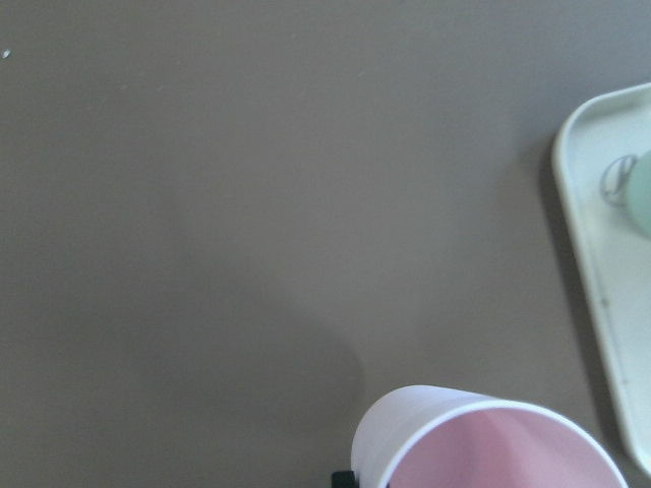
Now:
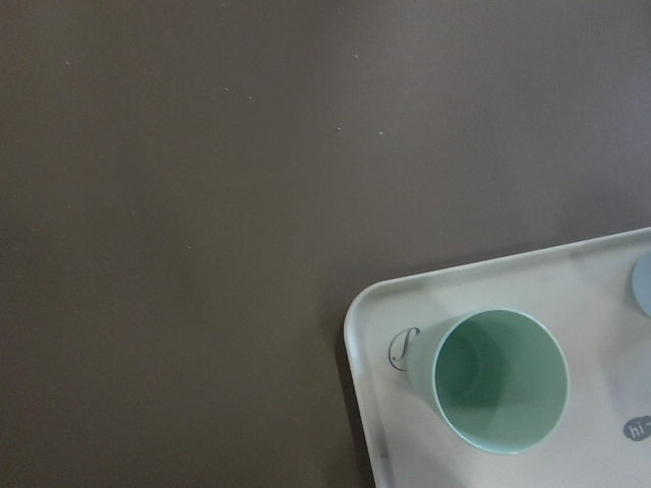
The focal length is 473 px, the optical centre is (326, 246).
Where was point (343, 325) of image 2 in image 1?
[550, 157]
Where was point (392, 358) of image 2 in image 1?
[605, 192]
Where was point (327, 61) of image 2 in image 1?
out of view
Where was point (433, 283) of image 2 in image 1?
[648, 102]
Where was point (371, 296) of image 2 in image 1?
[581, 119]
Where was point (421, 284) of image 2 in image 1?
[635, 101]
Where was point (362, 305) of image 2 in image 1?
[572, 131]
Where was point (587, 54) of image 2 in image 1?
out of view
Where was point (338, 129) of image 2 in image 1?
out of view
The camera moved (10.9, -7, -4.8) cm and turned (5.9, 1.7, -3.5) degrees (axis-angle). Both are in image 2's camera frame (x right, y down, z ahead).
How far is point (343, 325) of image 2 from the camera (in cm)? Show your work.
Same point in image 1: (550, 157)
Lens distortion: small
Corrected for the turn = (550, 157) rotated by (-5.9, -1.7, 3.5) degrees = (534, 220)
Parallax in x = 534 − 343 = 191 px
Pixels from centre = 534 − 326 = 208 px
Depth = (focal length × move right − pixels from centre × move ahead) / parallax = (473 × 10.9 − 208 × (-4.8)) / 191 = (5155.7 − (-998.4)) / 191 = 6154.1 / 191 = 32.2 cm
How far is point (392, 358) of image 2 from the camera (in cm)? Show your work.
Same point in image 1: (605, 192)
Lens distortion: small
Corrected for the turn = (605, 192) rotated by (-5.9, -1.7, 3.5) degrees = (586, 258)
Parallax in x = 586 − 392 = 194 px
Pixels from centre = 586 − 326 = 260 px
Depth = (focal length × move right − pixels from centre × move ahead) / parallax = (473 × 10.9 − 260 × (-4.8)) / 194 = (5155.7 − (-1248)) / 194 = 6403.7 / 194 = 33.0 cm
